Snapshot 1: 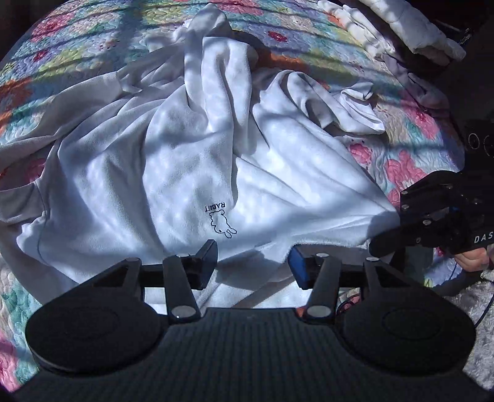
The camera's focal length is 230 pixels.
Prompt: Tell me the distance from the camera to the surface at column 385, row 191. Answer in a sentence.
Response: It's 337mm away.

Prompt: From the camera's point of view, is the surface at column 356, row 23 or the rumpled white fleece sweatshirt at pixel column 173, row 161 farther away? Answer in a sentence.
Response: That would be the surface at column 356, row 23.

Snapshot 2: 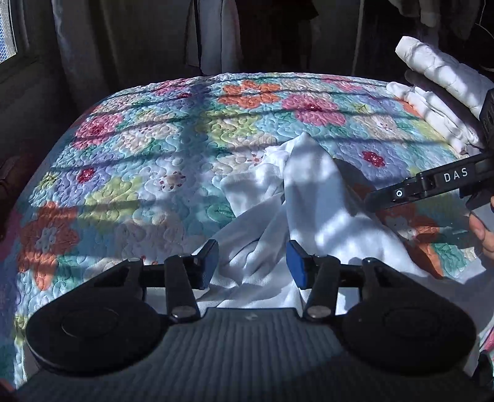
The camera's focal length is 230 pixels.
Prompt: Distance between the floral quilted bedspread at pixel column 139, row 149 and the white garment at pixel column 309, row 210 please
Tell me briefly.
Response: About 357mm.

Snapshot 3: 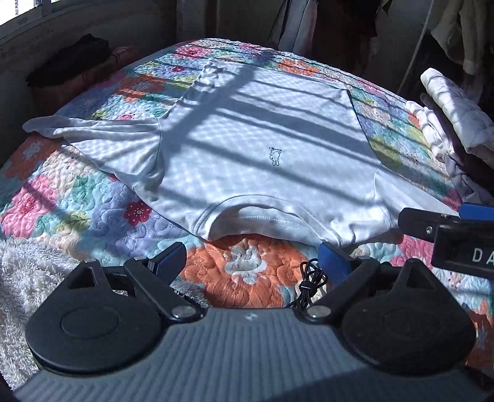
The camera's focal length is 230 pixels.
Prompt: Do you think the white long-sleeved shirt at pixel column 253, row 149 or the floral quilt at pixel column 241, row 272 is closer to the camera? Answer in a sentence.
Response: The floral quilt is nearer.

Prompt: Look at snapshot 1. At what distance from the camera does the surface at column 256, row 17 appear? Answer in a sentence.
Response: It's about 468mm away.

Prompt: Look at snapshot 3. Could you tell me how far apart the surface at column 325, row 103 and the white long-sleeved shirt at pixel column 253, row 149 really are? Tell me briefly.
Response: roughly 329mm

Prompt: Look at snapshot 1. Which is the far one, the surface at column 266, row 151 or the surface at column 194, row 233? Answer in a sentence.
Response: The more distant is the surface at column 266, row 151.

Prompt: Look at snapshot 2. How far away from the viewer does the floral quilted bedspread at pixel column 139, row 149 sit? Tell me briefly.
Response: Roughly 429mm.

